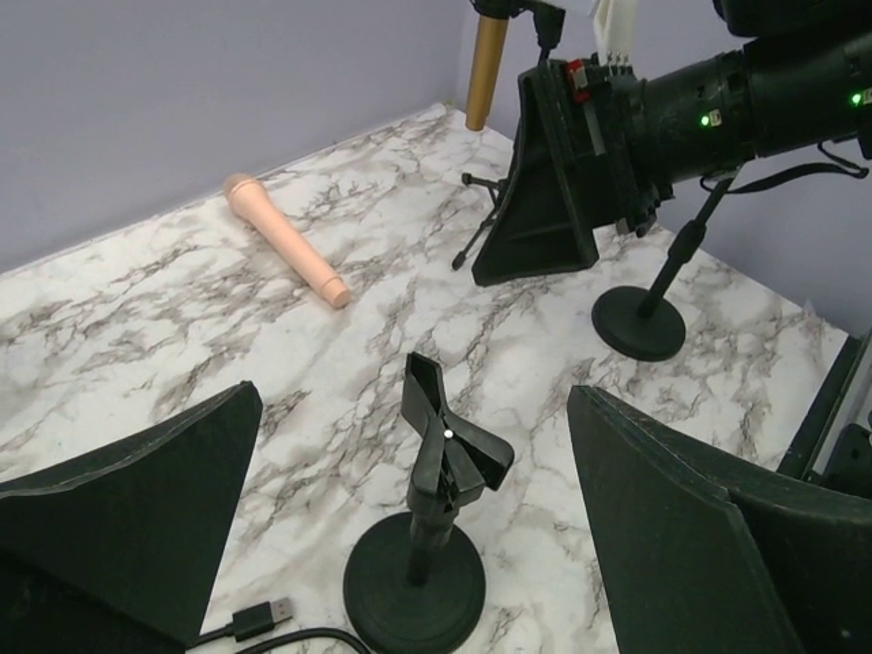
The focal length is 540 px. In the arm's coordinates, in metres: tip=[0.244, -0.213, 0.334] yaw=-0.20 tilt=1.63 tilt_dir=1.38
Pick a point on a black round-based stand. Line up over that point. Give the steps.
Black round-based stand: at (398, 616)
Spot straight below the gripper: below the picture
Gap right in the picture ≈ 0.014 m
Gap up in the picture ≈ 0.026 m
Picture right, in the arm's axes = (cos(yaw), sin(yaw)) = (cos(-0.20), sin(-0.20)) = (0.980, -0.199)
Picture up, in the arm's axes = (-sin(yaw), cos(yaw)) = (0.199, 0.980)
Move = gap right * picture right + gap up * picture up = 0.014 * (0.980, -0.199) + 0.026 * (0.199, 0.980) = (0.019, 0.023) m
Goal = tip + move = (0.244, -0.213) + (0.019, 0.023) = (0.263, -0.190) m
Length of the move = sqrt(0.019^2 + 0.023^2) = 0.030 m
Already lined up (within 0.02 m)? 0.030 >= 0.02, so no
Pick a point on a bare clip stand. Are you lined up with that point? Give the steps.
Bare clip stand: at (413, 589)
Spot straight below the gripper: below the picture
Gap right in the picture ≈ 0.024 m
Gap up in the picture ≈ 0.045 m
Picture right, in the arm's axes = (cos(yaw), sin(yaw)) = (cos(-0.20), sin(-0.20)) = (0.980, -0.199)
Picture up, in the arm's axes = (-sin(yaw), cos(yaw)) = (0.199, 0.980)
Move = gap right * picture right + gap up * picture up = 0.024 * (0.980, -0.199) + 0.045 * (0.199, 0.980) = (0.032, 0.039) m
Goal = tip + move = (0.244, -0.213) + (0.032, 0.039) = (0.276, -0.174) m
Length of the move = sqrt(0.032^2 + 0.039^2) = 0.050 m
Lined up (within 0.02 m)? 0.050 >= 0.02, so no
